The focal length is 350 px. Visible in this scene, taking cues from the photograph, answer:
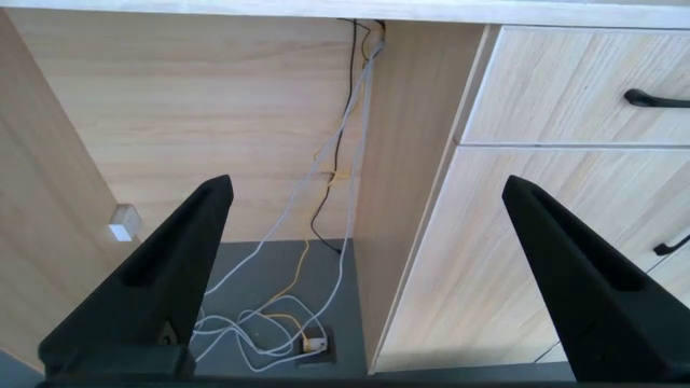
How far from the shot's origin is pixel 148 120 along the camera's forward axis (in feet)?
2.96

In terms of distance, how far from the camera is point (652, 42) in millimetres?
318

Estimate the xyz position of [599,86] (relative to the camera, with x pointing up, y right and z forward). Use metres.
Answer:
(0.113, 0.242, 0.345)

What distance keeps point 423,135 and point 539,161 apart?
0.14 m

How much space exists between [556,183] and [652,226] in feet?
0.66

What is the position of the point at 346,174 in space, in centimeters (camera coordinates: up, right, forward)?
(8.9, 0.5, 105.6)

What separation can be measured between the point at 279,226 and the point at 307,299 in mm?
257

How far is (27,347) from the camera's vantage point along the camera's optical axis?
0.78 m

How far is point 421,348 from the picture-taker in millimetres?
807

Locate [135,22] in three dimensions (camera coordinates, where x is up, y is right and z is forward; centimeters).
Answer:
(37.8, -43.1, 74.4)

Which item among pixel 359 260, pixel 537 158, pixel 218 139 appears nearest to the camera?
pixel 537 158

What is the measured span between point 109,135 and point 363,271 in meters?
0.76

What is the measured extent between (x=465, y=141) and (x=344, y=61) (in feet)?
1.72

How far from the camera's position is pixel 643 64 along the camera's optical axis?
33.1cm

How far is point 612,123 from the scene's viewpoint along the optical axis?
0.38 metres

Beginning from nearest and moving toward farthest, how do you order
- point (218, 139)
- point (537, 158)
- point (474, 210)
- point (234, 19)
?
point (537, 158), point (474, 210), point (234, 19), point (218, 139)

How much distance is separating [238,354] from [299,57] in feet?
2.66

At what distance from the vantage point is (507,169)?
415 mm

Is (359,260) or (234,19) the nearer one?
(234,19)

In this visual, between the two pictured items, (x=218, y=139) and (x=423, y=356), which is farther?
(x=218, y=139)

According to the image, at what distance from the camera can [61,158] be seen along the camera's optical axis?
852 mm

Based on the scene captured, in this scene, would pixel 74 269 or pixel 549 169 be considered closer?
pixel 549 169

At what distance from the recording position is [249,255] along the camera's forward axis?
1.22 meters
